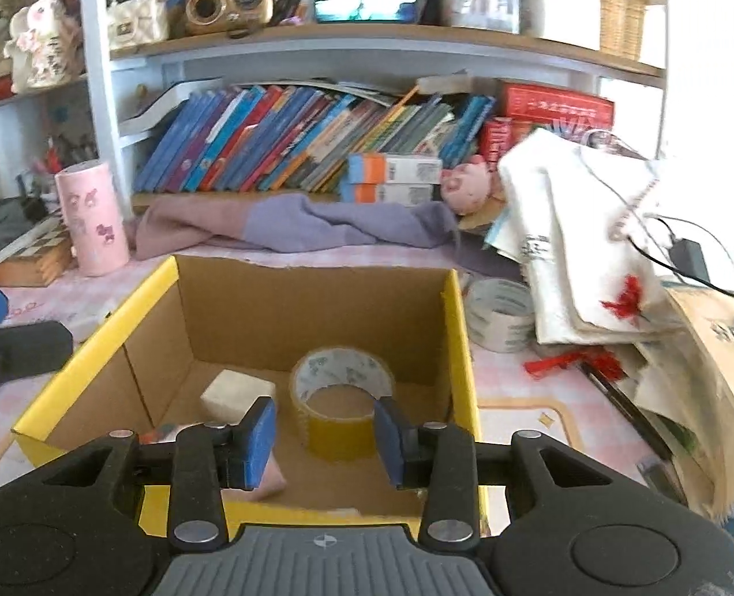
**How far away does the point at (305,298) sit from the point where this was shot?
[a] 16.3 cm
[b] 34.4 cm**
b

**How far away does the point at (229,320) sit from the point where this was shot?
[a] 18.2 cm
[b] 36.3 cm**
b

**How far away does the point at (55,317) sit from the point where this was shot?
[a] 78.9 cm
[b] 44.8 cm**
b

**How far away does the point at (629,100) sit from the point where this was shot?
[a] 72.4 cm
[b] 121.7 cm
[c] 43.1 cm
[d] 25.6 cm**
a

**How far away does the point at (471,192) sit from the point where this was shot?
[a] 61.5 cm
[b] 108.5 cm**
a

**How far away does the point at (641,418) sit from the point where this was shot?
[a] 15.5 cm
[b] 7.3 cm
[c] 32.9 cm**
c

